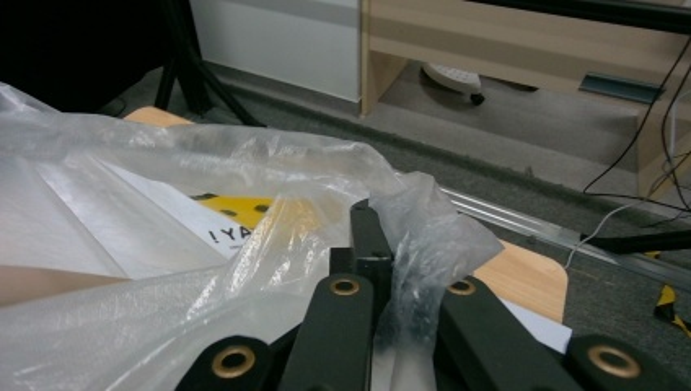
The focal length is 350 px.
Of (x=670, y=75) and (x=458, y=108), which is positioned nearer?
(x=670, y=75)

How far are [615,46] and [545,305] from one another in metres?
1.00

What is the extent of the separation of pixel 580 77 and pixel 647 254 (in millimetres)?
606

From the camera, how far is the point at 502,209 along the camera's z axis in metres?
1.25

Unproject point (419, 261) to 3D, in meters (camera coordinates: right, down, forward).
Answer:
(0.017, 0.014, 0.079)

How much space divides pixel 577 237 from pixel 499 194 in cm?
28.2

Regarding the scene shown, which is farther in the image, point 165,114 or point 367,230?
point 165,114

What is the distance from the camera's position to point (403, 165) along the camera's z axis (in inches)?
56.20

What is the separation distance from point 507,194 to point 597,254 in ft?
1.10

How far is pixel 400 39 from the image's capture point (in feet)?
4.41

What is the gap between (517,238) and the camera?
1.18m

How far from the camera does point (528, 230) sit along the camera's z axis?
1191mm

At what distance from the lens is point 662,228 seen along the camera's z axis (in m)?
1.17

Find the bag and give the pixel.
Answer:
(202, 245)

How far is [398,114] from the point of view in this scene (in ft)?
5.41

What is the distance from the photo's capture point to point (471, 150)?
1469mm

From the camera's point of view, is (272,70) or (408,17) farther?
(272,70)

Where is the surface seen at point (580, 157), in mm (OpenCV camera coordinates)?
(964, -161, 1428)
